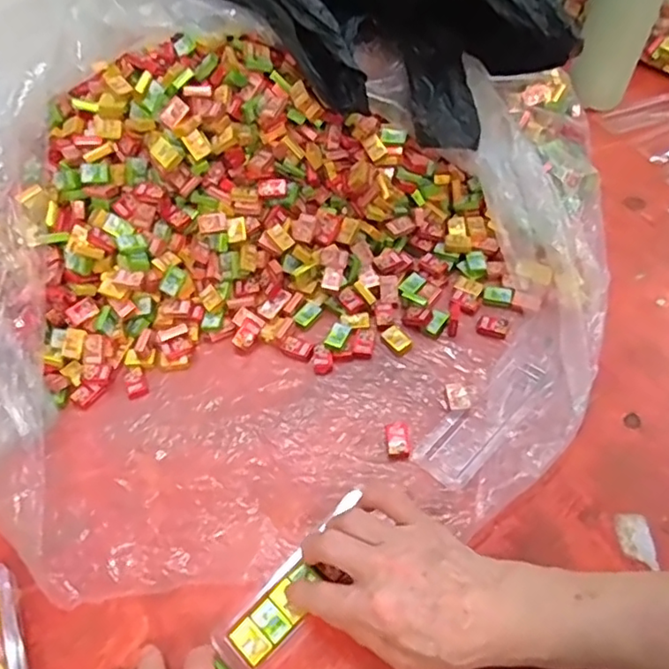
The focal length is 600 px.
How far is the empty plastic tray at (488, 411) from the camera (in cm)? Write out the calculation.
Edges: (545, 353), (433, 477)
Real size ≈ 13.5 cm
Size in the image = sqrt((545 - 433)^2 + (477 - 353)^2) = 167 px
Depth = focal length * real size / size in the image = 600 * 13.5 / 167 = 48.5 cm
